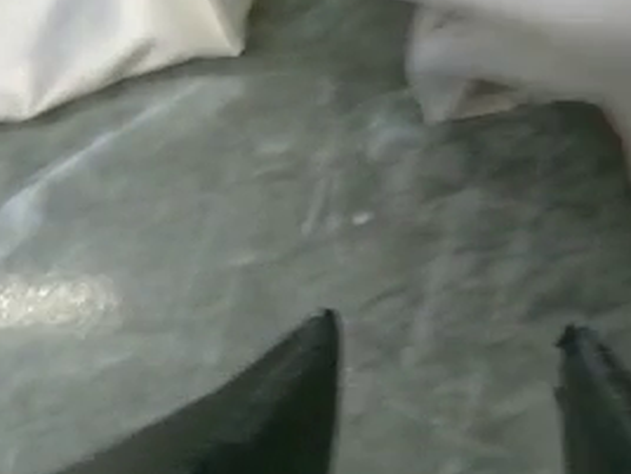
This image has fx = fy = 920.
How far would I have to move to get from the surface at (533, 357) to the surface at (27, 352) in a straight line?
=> Around 18.6 centimeters, point to point.
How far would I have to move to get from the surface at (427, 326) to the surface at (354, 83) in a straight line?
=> Around 10.1 centimeters, point to point.
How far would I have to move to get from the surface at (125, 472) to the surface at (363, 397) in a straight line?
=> Around 26.7 centimeters, point to point.
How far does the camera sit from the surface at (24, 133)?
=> Somewhere near 35.2 centimeters.
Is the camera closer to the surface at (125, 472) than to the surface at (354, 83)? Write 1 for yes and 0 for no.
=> 1
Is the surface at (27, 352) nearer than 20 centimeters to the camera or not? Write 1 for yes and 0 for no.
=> 0
